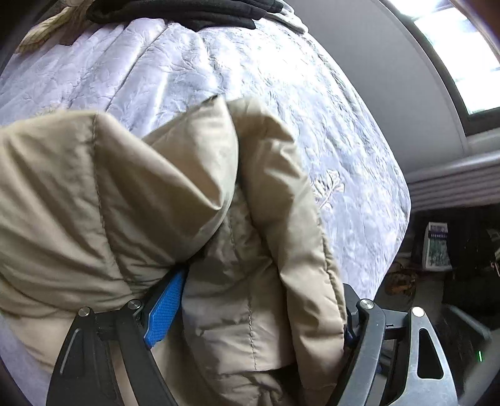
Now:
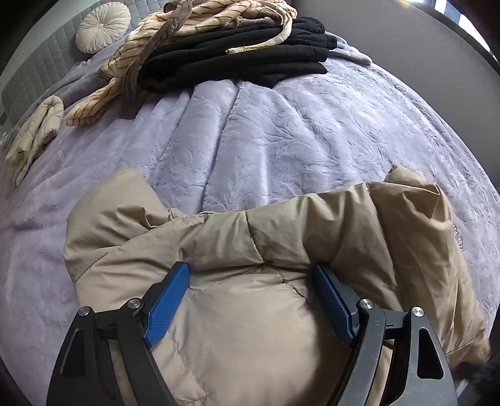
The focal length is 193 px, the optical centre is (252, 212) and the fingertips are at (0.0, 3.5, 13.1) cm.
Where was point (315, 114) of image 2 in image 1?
[222, 55]
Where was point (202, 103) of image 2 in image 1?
[131, 35]
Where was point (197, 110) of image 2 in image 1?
[125, 40]
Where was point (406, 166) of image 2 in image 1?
[293, 110]
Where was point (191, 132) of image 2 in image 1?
[114, 57]
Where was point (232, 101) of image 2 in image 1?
[156, 36]
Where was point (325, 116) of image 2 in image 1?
[230, 59]
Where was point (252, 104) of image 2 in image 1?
[171, 40]
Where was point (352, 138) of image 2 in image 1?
[247, 79]
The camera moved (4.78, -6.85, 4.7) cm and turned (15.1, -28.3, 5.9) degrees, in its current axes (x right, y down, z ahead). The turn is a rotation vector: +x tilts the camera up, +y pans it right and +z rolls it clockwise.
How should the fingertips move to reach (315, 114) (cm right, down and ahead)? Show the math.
Same point in image 1: (222, 55)
Lens distortion: too large to triangulate
Estimated depth ≈ 25.9 cm
Right of the camera ≈ 9.8 cm
Down from the camera ≈ -15.2 cm
From the fingertips = (right, down, depth) − fingertips = (9.8, -15.2, 25.9) − (0.0, 3.5, 13.1) = (9.8, -18.7, 12.8) cm
Is that point where the fingertips would close? no
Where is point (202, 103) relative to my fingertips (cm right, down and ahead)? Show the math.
Same point in image 1: (131, 35)
Lens distortion: too large to triangulate
Estimated depth ≈ 26.2 cm
Right of the camera ≈ -7.8 cm
Down from the camera ≈ -17.1 cm
From the fingertips = (right, down, depth) − fingertips = (-7.8, -17.1, 26.2) − (0.0, 3.5, 13.1) = (-7.8, -20.6, 13.1) cm
Is that point where the fingertips would close? no
